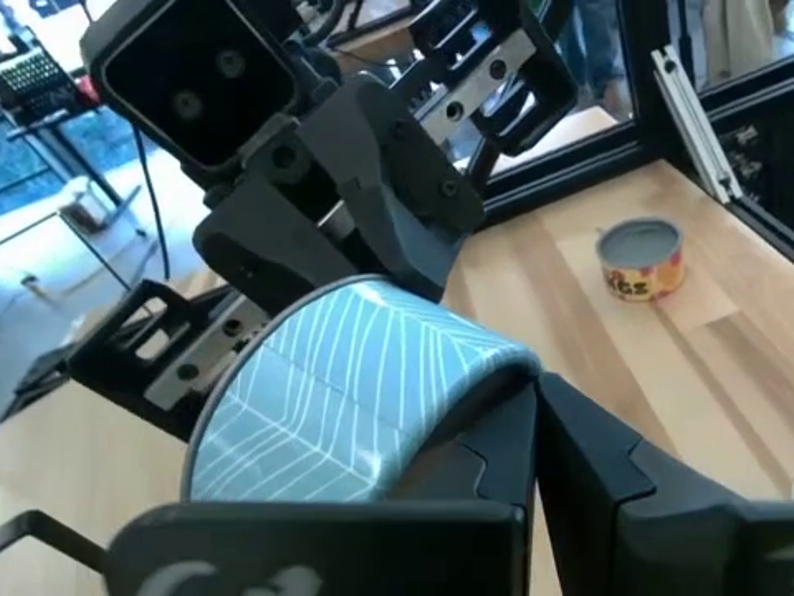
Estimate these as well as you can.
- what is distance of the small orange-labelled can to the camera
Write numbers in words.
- forty centimetres
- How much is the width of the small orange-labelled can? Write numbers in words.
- six centimetres
